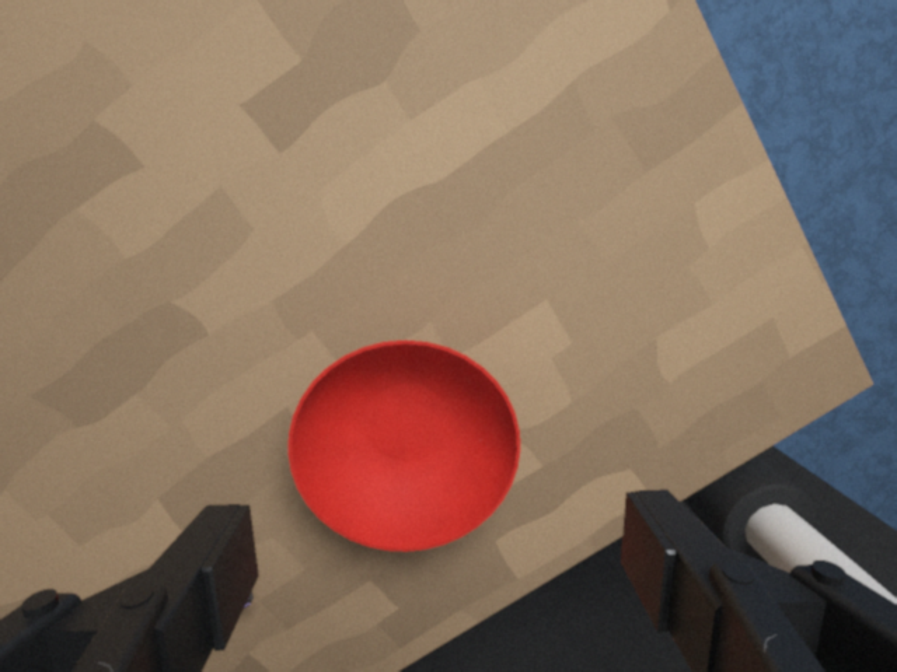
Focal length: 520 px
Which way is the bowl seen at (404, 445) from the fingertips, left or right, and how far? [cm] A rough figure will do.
3 centimeters to the left.
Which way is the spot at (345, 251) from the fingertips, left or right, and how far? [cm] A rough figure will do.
7 centimeters to the left.
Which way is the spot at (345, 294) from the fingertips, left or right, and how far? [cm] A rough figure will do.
7 centimeters to the left.
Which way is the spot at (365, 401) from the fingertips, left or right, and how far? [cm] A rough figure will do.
6 centimeters to the left.
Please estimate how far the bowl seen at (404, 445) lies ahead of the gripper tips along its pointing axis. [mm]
322 millimeters.
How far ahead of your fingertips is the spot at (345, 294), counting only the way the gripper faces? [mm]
323 millimeters.
